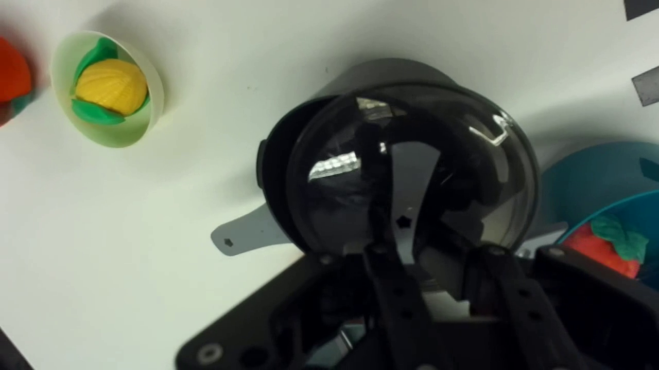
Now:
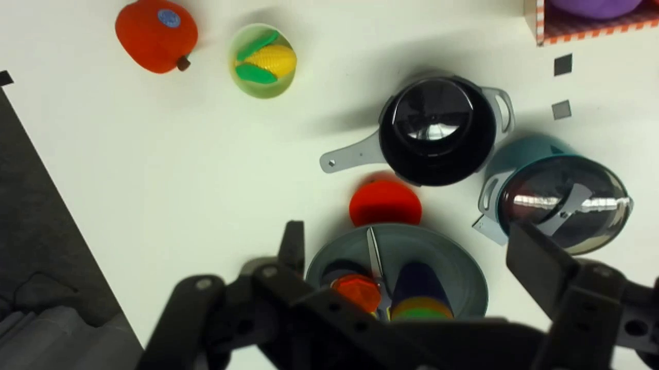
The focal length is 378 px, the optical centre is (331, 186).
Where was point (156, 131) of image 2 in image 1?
[39, 206]
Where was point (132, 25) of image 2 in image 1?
out of view
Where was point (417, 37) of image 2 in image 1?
[344, 0]
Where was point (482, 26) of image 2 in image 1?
out of view
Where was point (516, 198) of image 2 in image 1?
hidden
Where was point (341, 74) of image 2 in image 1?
[241, 88]
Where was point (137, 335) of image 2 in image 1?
out of view
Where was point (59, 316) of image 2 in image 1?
out of view
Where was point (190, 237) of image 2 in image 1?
[119, 336]
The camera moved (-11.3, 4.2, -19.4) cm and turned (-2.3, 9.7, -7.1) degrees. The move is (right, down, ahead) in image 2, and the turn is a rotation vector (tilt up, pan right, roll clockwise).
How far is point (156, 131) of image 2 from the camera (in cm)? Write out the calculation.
Match in image 1: (39, 206)
Lens distortion: small
Corrected for the turn = (39, 206) rotated by (2.3, -9.7, 7.1) degrees = (-79, 146)
Shift in x = -79 - 156 = -235 px
Pixels from centre = -79 - 331 = -410 px
Depth = (focal length * move right - pixels from centre * move ahead) / shift = (378 * (-11.3) - (-410) * (-19.4)) / (-235) = (-4271.4 - 7954) / (-235) = -12225.4 / (-235) = 52.0 cm
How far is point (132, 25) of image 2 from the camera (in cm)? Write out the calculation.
Match in image 1: out of view, so can't triangulate
Depth ~ 39.6 cm
